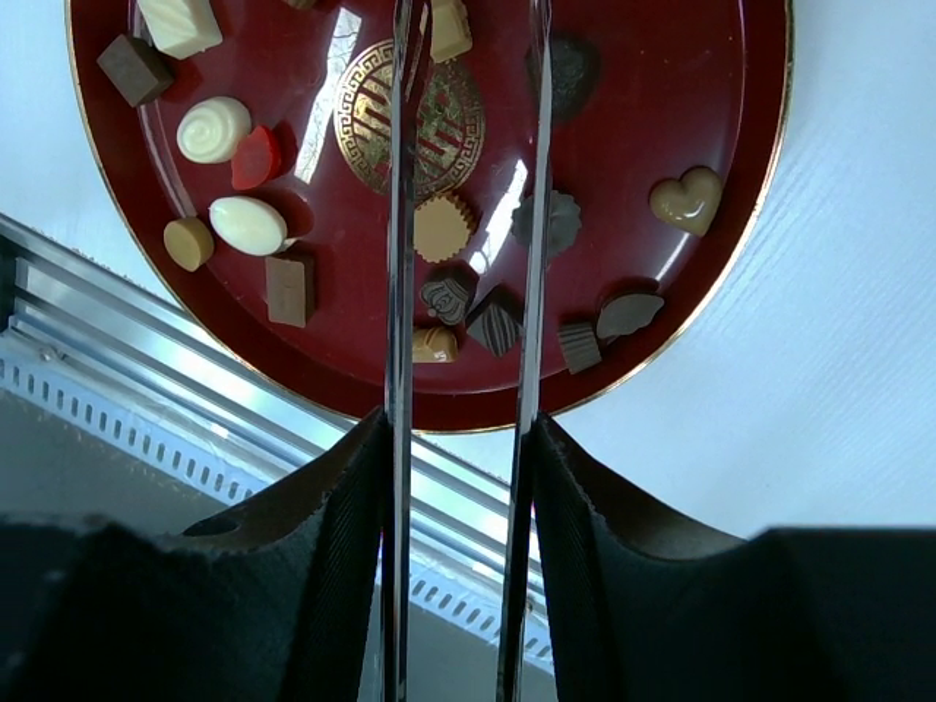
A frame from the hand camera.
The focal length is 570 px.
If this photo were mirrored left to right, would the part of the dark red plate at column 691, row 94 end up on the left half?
Yes.
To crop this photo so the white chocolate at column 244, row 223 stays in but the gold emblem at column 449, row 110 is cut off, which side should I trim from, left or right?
Right.
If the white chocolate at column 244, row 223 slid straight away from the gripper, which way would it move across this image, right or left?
Left.
